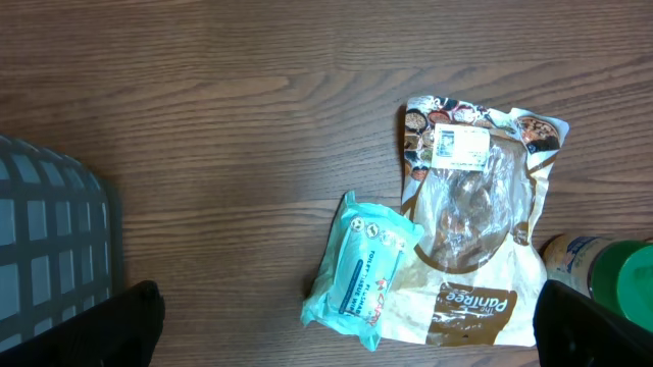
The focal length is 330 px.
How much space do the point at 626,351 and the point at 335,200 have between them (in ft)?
0.859

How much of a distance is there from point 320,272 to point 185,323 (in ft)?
0.447

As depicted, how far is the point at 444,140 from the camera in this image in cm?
29.7

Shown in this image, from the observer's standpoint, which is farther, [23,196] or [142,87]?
[142,87]

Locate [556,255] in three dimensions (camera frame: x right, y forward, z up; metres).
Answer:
(0.211, 0.303, -0.065)

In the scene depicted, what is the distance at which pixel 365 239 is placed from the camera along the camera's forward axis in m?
0.291

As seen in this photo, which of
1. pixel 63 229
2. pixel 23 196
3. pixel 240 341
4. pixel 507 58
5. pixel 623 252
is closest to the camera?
pixel 23 196

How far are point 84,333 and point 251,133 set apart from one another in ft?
0.875

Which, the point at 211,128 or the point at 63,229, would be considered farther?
the point at 211,128

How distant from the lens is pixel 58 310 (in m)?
0.203

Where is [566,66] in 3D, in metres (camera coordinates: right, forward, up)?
(0.243, 0.333, 0.120)

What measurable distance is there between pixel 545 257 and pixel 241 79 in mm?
341

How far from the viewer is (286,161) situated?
0.318 meters

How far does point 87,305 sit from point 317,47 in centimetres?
28.9

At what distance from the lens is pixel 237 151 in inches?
12.47

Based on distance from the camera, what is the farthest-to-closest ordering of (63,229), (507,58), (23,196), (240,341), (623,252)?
(507,58) > (240,341) > (623,252) > (63,229) > (23,196)

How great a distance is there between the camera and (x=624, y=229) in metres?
0.328

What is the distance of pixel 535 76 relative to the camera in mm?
331

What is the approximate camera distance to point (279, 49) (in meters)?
0.323

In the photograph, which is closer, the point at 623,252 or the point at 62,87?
the point at 623,252

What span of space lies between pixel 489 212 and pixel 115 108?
0.362 meters

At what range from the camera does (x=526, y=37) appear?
333 millimetres

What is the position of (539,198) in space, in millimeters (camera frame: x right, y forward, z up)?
(200, 311, -13)
